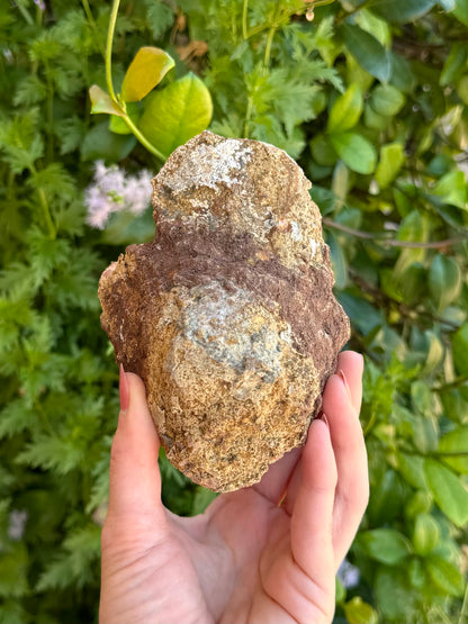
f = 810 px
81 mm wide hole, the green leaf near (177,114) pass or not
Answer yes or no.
yes
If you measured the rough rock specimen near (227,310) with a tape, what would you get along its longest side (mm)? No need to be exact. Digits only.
143
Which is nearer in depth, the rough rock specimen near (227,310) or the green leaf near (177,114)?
rough rock specimen
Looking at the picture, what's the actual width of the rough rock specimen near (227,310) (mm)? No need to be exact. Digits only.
97
